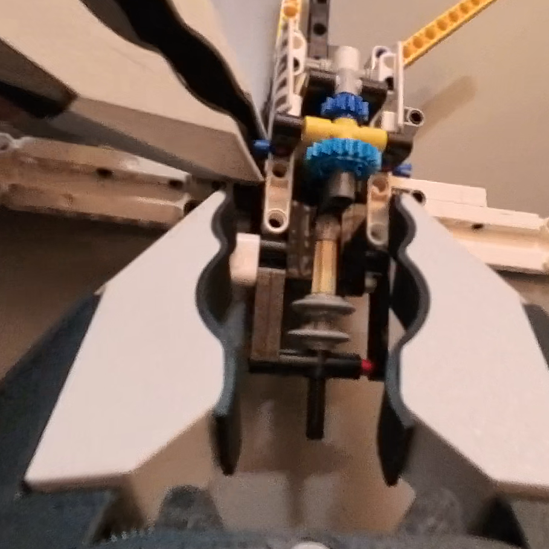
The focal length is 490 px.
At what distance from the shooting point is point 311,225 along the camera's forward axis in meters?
0.144

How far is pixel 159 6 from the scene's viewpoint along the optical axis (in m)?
0.120

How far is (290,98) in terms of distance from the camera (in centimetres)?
14.1

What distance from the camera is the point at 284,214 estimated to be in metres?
0.140
